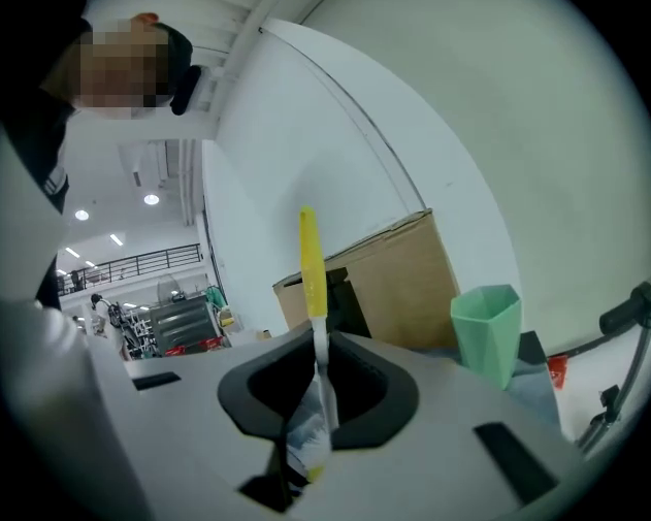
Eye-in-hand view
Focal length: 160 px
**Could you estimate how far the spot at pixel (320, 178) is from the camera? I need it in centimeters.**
37.7

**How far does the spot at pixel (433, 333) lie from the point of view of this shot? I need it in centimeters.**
22.7

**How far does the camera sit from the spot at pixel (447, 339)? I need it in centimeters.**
21.1

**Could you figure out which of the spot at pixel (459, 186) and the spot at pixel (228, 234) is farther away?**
spot at pixel (228, 234)

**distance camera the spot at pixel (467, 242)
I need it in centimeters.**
17.9

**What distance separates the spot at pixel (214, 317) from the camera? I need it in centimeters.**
105.9

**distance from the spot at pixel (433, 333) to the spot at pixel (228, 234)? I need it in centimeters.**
142.6

